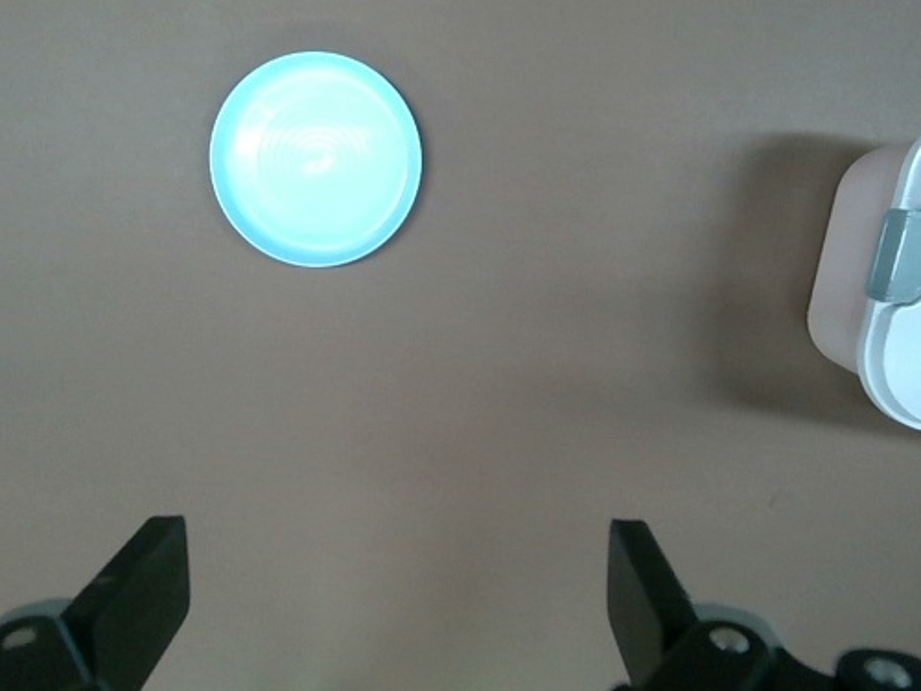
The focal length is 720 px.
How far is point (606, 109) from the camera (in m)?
0.629
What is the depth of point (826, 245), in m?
0.620
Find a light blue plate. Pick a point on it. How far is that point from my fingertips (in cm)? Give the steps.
Where the fingertips would meet: pixel (397, 559), depth ≈ 16.4 cm
Light blue plate: pixel (315, 139), depth ≈ 62.6 cm
Forward = object depth − fingertip depth = 62.6 − 16.4 = 46.2 cm
Right of the fingertips ≈ -10.1 cm
Down from the fingertips ≈ -19.4 cm
Distance = √(forward² + right² + down²) = √(46.2² + (-10.1)² + (-19.4)²) = 51.1 cm
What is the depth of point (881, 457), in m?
0.669
